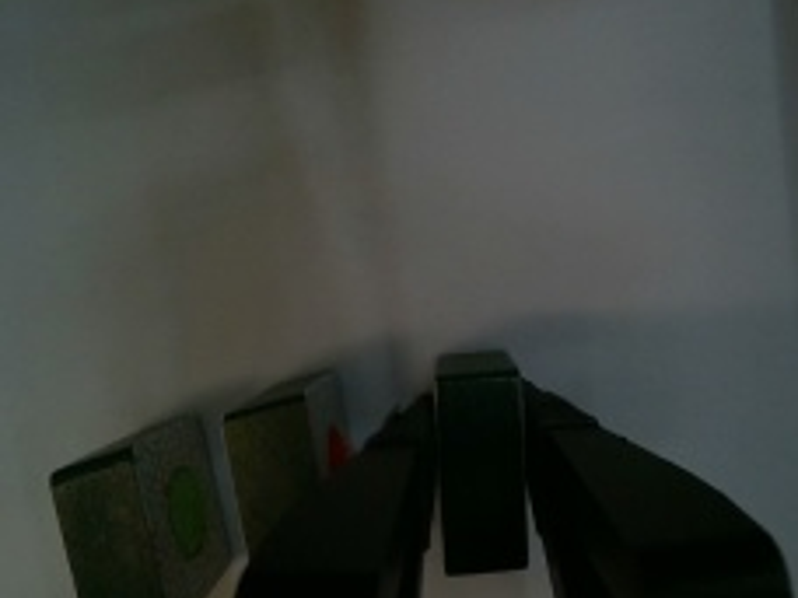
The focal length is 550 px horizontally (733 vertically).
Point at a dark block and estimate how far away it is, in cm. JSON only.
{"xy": [477, 396], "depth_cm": 12.2}
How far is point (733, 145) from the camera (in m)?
0.15
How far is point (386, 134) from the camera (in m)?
0.15
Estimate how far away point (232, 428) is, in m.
0.13
